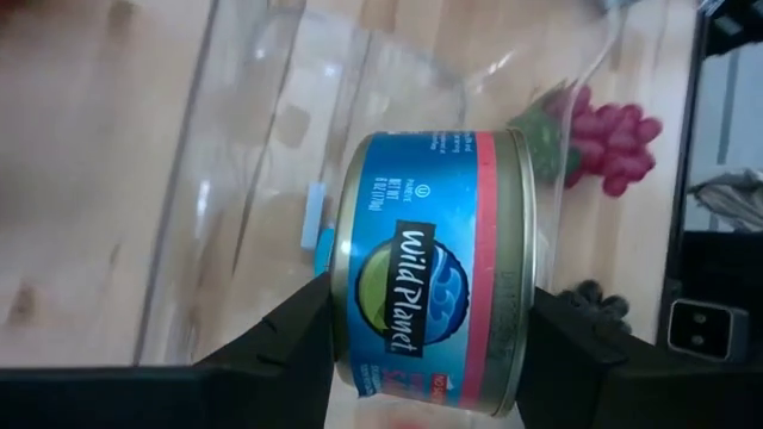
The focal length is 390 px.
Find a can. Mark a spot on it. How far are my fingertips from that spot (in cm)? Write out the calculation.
Where the fingertips would meet: pixel (420, 285), depth ~ 11.0 cm
Can: pixel (433, 266), depth ~ 8.2 cm
Ahead = object depth - fingertip depth = 8.2 - 11.0 = -2.8 cm
Right of the fingertips ~ 0.0 cm
Down from the fingertips ~ -0.9 cm
Distance = sqrt(ahead**2 + right**2 + down**2) = sqrt((-2.8)**2 + 0.0**2 + (-0.9)**2) = 2.9 cm
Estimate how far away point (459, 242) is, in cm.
8.3
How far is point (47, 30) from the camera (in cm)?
17.9
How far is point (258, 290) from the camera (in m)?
0.213
